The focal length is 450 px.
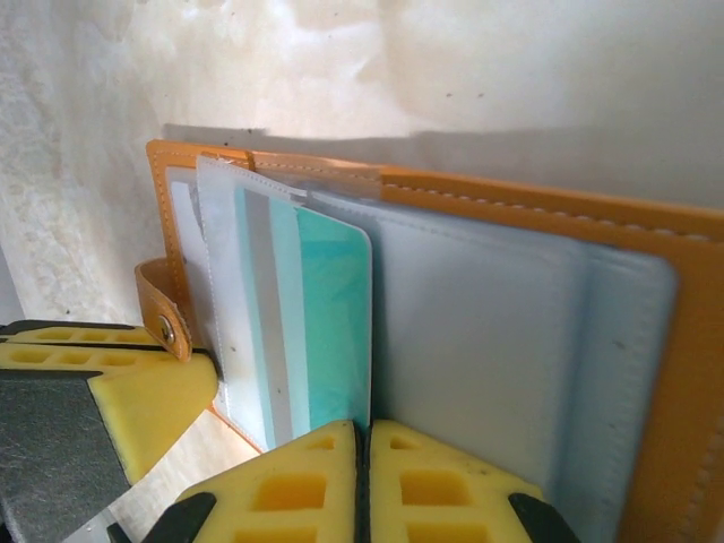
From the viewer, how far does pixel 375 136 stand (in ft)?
0.282

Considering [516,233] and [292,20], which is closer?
[516,233]

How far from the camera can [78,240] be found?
0.260 m

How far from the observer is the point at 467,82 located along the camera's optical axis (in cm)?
7.0

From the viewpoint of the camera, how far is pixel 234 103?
11.5 centimetres

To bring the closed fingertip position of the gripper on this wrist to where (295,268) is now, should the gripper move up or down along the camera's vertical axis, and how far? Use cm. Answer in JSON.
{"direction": "up", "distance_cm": 3.7}

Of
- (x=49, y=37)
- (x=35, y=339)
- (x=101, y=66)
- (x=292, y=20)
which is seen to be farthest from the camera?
(x=49, y=37)

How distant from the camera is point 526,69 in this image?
0.064 meters

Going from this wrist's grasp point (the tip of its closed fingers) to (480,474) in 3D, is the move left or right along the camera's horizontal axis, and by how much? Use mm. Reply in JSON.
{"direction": "right", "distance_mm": 18}

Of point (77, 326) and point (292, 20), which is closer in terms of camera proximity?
point (292, 20)

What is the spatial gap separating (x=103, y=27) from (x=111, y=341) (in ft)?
0.365

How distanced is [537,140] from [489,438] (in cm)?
4.9

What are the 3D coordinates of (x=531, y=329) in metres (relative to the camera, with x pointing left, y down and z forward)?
(-0.025, 0.008, 0.065)

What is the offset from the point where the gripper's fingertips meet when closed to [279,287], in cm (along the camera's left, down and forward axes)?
(2.0, -3.3, 1.2)

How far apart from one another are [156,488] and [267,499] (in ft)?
0.905

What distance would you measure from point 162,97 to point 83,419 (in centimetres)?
9.9

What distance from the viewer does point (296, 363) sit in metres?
0.109

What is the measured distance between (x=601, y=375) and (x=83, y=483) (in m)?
0.136

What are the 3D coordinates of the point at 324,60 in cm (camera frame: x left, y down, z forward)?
(0.8, -4.4, 9.0)

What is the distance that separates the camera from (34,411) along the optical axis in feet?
0.383

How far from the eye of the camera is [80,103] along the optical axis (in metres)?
0.194

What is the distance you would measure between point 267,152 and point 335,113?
25mm

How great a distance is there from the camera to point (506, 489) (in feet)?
0.211

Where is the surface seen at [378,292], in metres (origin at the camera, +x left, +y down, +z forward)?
(-0.003, 0.003, 0.085)

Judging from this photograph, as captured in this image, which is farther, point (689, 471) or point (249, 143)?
point (249, 143)

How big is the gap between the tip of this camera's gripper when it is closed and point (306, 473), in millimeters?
25

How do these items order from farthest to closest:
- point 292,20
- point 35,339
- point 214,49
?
1. point 35,339
2. point 214,49
3. point 292,20
